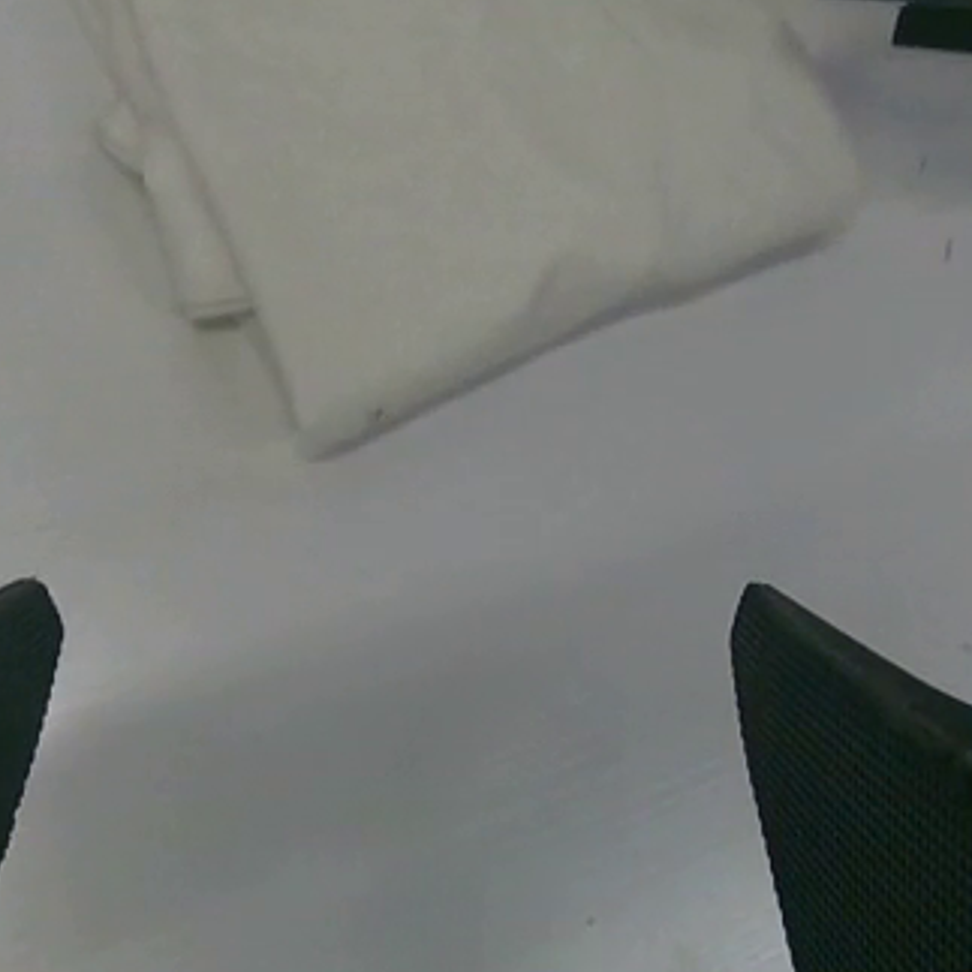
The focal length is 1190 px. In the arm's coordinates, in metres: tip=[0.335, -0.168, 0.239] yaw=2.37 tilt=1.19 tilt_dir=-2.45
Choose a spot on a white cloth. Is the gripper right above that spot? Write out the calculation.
White cloth: pixel (464, 103)
Going straight down, the gripper lands at: (213, 735)
Gap right in the image ≈ 0.062 m
Gap up in the image ≈ 0.196 m
Image right, in the arm's axes = (cos(yaw), sin(yaw)) = (cos(2.37), sin(2.37)) = (-0.717, 0.697)
Image up, in the arm's axes = (-sin(yaw), cos(yaw)) = (-0.697, -0.717)
Move = gap right · image right + gap up · image up = 0.062 · (-0.717, 0.697) + 0.196 · (-0.697, -0.717) = (-0.181, -0.097) m
Target = tip + move = (0.335, -0.168) + (-0.181, -0.097) = (0.154, -0.265) m
Distance to move = √((-0.181)² + (-0.097)²) = 0.205 m
Lined up (within 0.02 m)? 0.205 ≥ 0.02, so no
